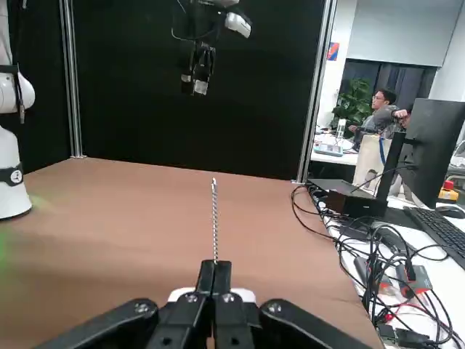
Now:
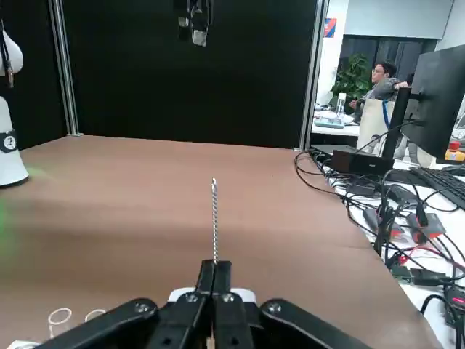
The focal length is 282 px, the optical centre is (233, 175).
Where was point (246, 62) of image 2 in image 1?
[248, 96]
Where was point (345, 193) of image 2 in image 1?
[339, 236]
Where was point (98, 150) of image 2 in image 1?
[100, 177]
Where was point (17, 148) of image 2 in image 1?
[22, 181]
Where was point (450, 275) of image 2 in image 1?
[434, 339]
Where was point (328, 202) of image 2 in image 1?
[320, 246]
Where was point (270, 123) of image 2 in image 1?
[269, 154]
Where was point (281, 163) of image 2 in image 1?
[278, 197]
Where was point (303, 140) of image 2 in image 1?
[301, 173]
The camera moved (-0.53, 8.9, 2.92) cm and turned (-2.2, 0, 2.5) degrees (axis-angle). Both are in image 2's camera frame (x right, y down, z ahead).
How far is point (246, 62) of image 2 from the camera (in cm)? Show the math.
In image 1: (248, 96)
Lens distortion: small
Without the rotation = (248, 96) rotated by (2.2, 0, -2.5) degrees = (244, 84)
Shift in y = 84 − 62 = 22 px
Pixels from centre = 84 − 175 = -91 px
Depth = (focal length × move down − pixels from centre × move ahead) / shift = (282 × 8.9 − (-91) × 2.92) / 22 = (2509.8 − (-265.72)) / 22 = 2775.52 / 22 = 126.2 cm
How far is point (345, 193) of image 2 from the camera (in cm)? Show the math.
In image 1: (339, 236)
Lens distortion: small
Without the rotation = (339, 236) rotated by (2.2, 0, -2.5) degrees = (341, 220)
Shift in y = 220 − 193 = 27 px
Pixels from centre = 220 − 175 = 45 px
Depth = (focal length × move down − pixels from centre × move ahead) / shift = (282 × 8.9 − 45 × 2.92) / 27 = (2509.8 − 131.4) / 27 = 2378.4 / 27 = 88.1 cm
